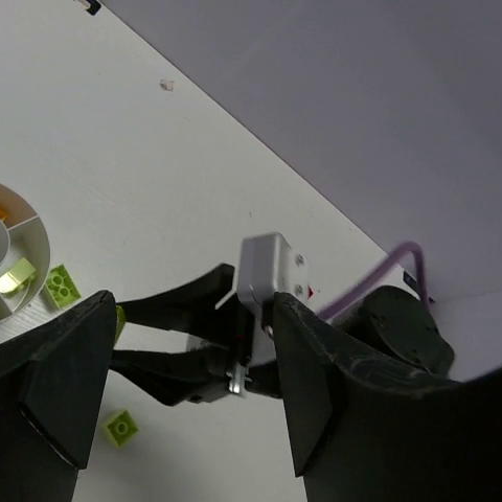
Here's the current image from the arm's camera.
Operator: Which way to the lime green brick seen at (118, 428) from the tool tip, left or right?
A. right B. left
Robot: B
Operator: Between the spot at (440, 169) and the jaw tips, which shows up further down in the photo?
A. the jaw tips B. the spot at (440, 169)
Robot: A
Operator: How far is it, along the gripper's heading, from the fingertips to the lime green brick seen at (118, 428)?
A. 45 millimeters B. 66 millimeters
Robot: B
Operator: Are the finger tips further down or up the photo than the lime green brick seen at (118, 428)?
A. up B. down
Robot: A
